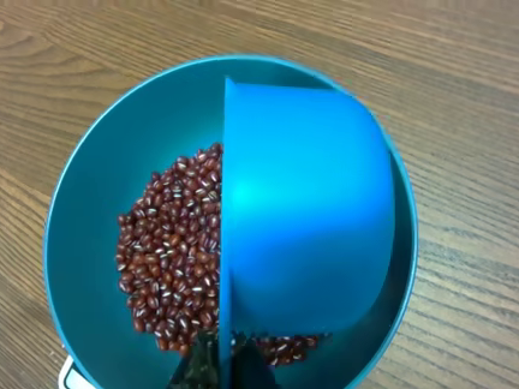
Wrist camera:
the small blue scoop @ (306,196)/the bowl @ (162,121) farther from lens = bowl
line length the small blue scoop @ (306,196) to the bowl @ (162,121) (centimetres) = 14
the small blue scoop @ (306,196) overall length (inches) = 3
